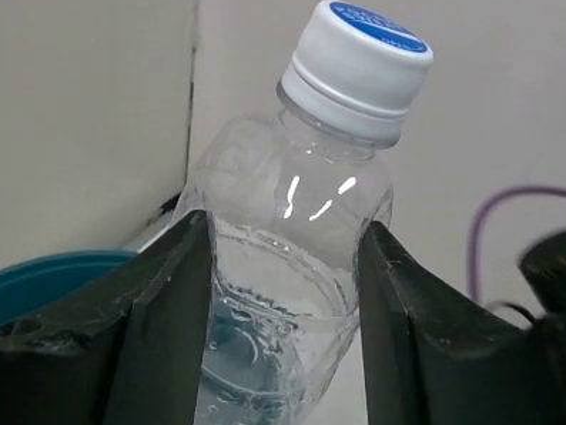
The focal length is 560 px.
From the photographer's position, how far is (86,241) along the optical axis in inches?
31.03

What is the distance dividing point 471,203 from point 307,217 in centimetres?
64.0

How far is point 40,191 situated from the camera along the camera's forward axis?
667 mm

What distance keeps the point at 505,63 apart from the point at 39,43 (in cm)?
51.1

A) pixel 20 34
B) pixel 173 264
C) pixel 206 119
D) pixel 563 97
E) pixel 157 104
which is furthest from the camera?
pixel 206 119

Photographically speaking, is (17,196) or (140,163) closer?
(17,196)

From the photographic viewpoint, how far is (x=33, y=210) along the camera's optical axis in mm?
671

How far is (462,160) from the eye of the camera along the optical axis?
710 millimetres

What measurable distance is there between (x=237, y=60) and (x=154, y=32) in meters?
0.13

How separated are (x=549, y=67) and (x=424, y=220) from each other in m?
0.27

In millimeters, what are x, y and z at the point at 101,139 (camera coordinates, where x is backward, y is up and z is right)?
(-727, 95, -233)

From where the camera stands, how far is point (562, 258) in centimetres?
38.4

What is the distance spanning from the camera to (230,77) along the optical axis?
0.82 metres

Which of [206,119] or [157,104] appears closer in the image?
[157,104]

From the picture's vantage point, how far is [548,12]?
576mm

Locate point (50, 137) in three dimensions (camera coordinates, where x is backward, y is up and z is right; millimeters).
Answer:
(-644, 86, -265)

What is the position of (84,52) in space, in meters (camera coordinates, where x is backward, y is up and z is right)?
(-0.634, 0.183, -0.226)

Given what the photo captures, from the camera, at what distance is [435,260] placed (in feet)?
2.64

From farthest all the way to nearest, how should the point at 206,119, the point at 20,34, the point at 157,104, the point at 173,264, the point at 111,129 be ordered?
the point at 206,119, the point at 157,104, the point at 111,129, the point at 20,34, the point at 173,264

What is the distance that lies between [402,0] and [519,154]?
0.24 meters

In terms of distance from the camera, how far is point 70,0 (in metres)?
0.58

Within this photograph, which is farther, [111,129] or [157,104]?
[157,104]

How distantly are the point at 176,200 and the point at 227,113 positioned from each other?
0.20 m
